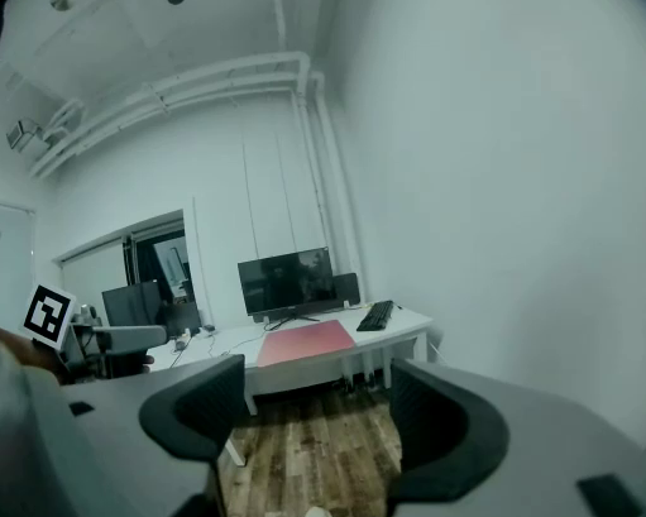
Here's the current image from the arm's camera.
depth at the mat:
90 cm
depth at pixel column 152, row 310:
108 cm
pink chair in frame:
no
